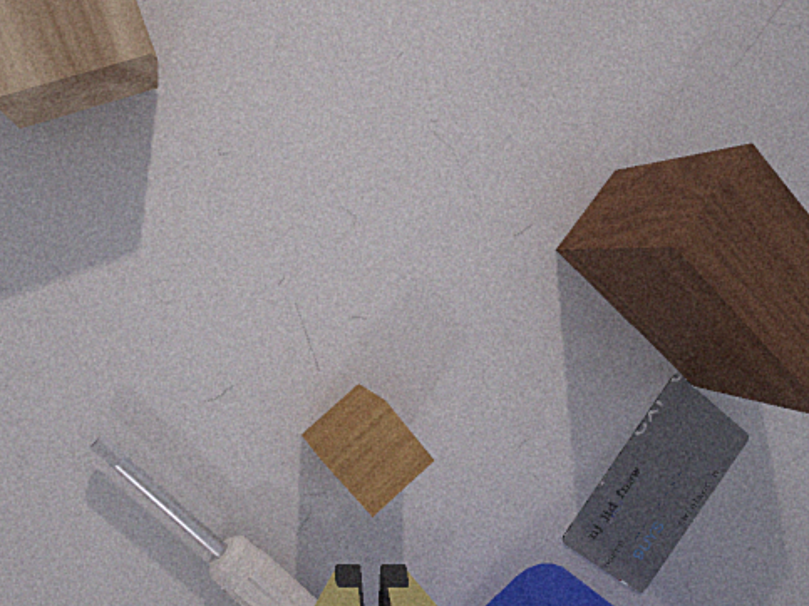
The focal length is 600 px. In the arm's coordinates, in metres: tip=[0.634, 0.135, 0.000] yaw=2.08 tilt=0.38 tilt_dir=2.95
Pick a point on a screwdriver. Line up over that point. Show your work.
Screwdriver: at (228, 556)
Spot straight below the gripper: (287, 457)
Gap right in the image ≈ -0.024 m
Gap up in the image ≈ -0.027 m
Image right, in the arm's axes = (cos(yaw), sin(yaw)) = (cos(2.08), sin(2.08)) = (-0.487, 0.873)
Image up, in the arm's axes = (-sin(yaw), cos(yaw)) = (-0.873, -0.487)
Move = gap right × image right + gap up × image up = -0.024 × (-0.487, 0.873) + (-0.027) × (-0.873, -0.487) = (0.035, -0.008) m
Target = tip + move = (0.634, 0.135) + (0.035, -0.008) = (0.669, 0.127) m
Distance to move = √(0.035² + (-0.008)²) = 0.036 m
Lined up already (within 0.02 m)? 0.036 ≥ 0.02, so no
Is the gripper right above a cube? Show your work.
Cube: at (367, 447)
Spot straight below the gripper: (287, 457)
Gap right in the image ≈ 0.021 m
Gap up in the image ≈ 0.011 m
Image right, in the arm's axes = (cos(yaw), sin(yaw)) = (cos(2.08), sin(2.08)) = (-0.487, 0.873)
Image up, in the arm's axes = (-sin(yaw), cos(yaw)) = (-0.873, -0.487)
Move = gap right × image right + gap up × image up = 0.021 × (-0.487, 0.873) + 0.011 × (-0.873, -0.487) = (-0.020, 0.013) m
Target = tip + move = (0.634, 0.135) + (-0.020, 0.013) = (0.614, 0.148) m
Distance to move = √((-0.020)² + 0.013²) = 0.024 m
Lined up (within 0.02 m)? 0.024 ≥ 0.02, so no
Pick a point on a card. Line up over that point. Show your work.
Card: at (657, 486)
Spot straight below the gripper: (287, 457)
Gap right in the image ≈ 0.162 m
Gap up in the image ≈ -0.028 m
Image right, in the arm's axes = (cos(yaw), sin(yaw)) = (cos(2.08), sin(2.08)) = (-0.487, 0.873)
Image up, in the arm's axes = (-sin(yaw), cos(yaw)) = (-0.873, -0.487)
Move = gap right × image right + gap up × image up = 0.162 × (-0.487, 0.873) + (-0.028) × (-0.873, -0.487) = (-0.054, 0.155) m
Target = tip + move = (0.634, 0.135) + (-0.054, 0.155) = (0.580, 0.290) m
Distance to move = √((-0.054)² + 0.155²) = 0.164 m
Lined up already (within 0.02 m)? 0.164 ≥ 0.02, so no
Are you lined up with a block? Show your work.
Block: at (724, 277)
Spot straight below the gripper: (287, 457)
Gap right in the image ≈ 0.124 m
Gap up in the image ≈ 0.065 m
Image right, in the arm's axes = (cos(yaw), sin(yaw)) = (cos(2.08), sin(2.08)) = (-0.487, 0.873)
Image up, in the arm's axes = (-sin(yaw), cos(yaw)) = (-0.873, -0.487)
Move = gap right × image right + gap up × image up = 0.124 × (-0.487, 0.873) + 0.065 × (-0.873, -0.487) = (-0.117, 0.077) m
Target = tip + move = (0.634, 0.135) + (-0.117, 0.077) = (0.517, 0.212) m
Distance to move = √((-0.117)² + 0.077²) = 0.140 m
Lined up (within 0.02 m)? 0.140 ≥ 0.02, so no
